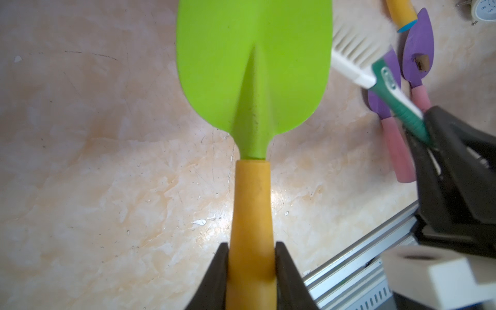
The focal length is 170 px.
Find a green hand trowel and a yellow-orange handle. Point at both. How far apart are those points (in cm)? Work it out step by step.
Green hand trowel: at (254, 47), depth ≈ 7.9 cm
Yellow-orange handle: at (252, 288), depth ≈ 6.7 cm
Difference across the image ≈ 9.3 cm
Depth difference = 7.9 - 6.7 = 1.2 cm
Straight-line distance = √(difference across the image² + depth difference²) = √(9.3² + 1.2²) = 9.4 cm
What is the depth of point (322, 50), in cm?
7.9
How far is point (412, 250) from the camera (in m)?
0.117
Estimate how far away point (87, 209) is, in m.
0.200
